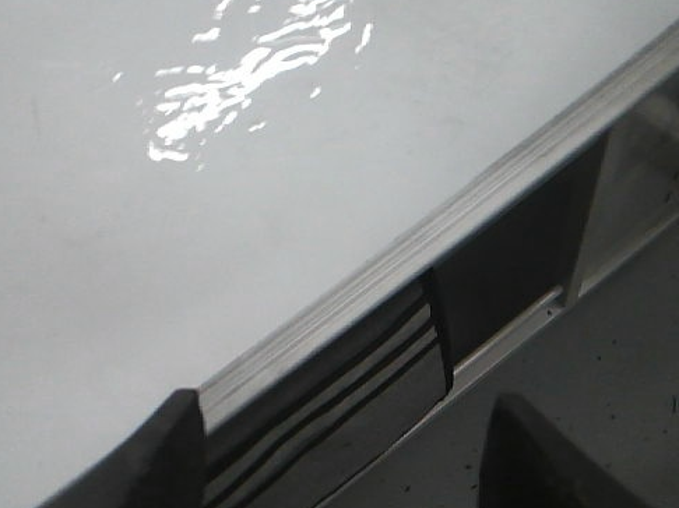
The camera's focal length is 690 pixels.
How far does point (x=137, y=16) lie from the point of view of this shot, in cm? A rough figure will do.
It's about 25 centimeters away.
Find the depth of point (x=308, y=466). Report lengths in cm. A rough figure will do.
53 centimeters.
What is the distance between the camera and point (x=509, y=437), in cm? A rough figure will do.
Close to 10 centimeters.
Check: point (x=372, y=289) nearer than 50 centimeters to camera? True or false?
true
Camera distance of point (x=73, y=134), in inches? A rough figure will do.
About 10 inches.
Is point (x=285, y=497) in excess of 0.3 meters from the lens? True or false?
true
